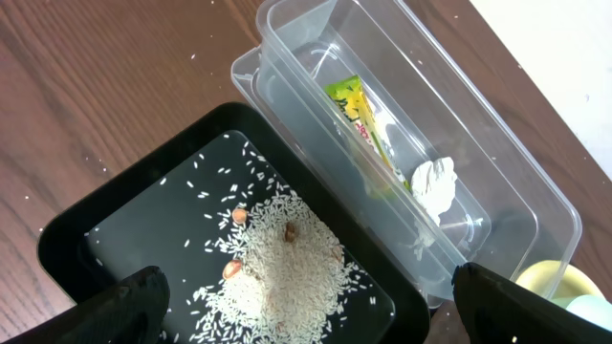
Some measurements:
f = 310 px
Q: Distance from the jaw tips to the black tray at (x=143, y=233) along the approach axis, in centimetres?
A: 14.1 centimetres along the approach axis.
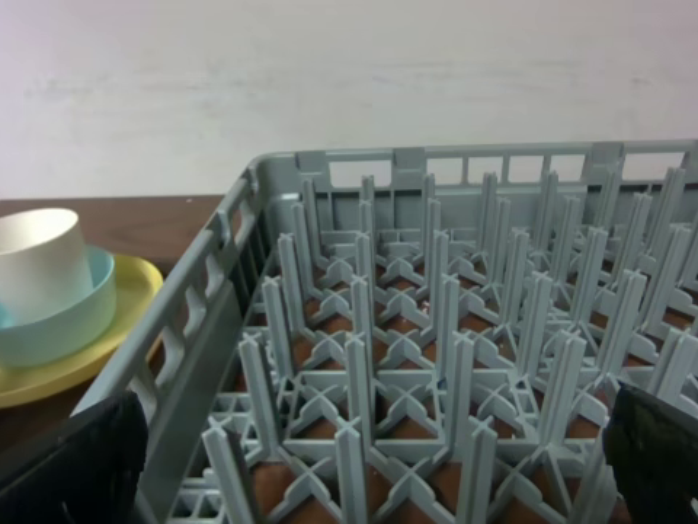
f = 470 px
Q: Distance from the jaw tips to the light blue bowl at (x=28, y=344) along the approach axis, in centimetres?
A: 20.4 centimetres along the approach axis.
